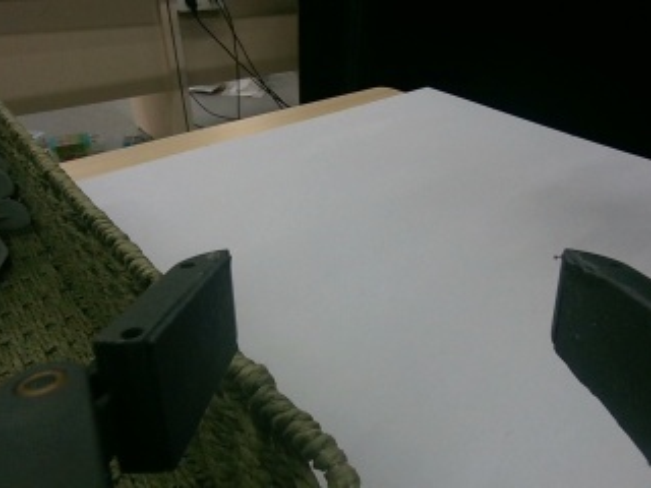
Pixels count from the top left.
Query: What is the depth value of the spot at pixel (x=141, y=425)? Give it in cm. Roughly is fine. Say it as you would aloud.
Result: seven centimetres
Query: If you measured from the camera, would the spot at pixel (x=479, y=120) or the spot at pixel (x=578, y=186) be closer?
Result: the spot at pixel (x=578, y=186)
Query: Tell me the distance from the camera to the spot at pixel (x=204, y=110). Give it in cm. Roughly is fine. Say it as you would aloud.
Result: two hundred twenty centimetres
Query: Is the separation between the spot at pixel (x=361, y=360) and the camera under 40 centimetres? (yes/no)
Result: yes
